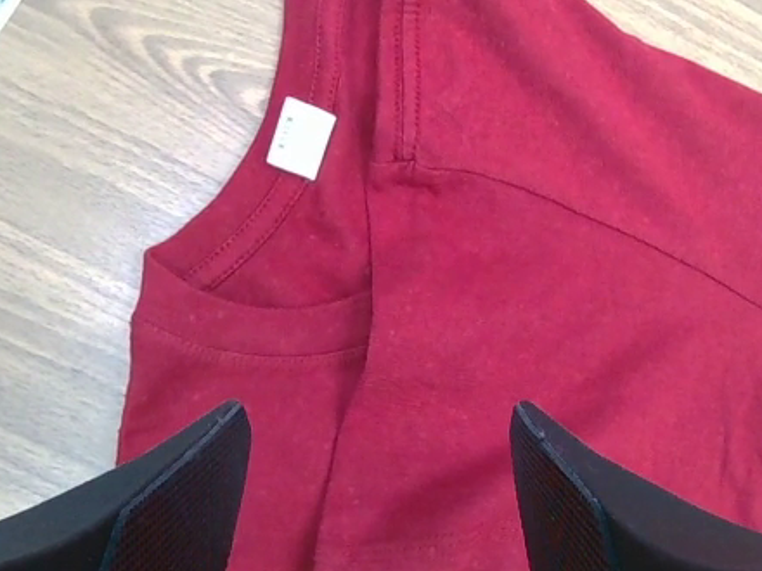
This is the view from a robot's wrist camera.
What's the small white sewn-in label @ (302, 135)'s width? Answer in cm.
1.9
What's the spatial distance between the small white sewn-in label @ (302, 135) and the red cloth @ (556, 217)? Answer in cm.
10.6
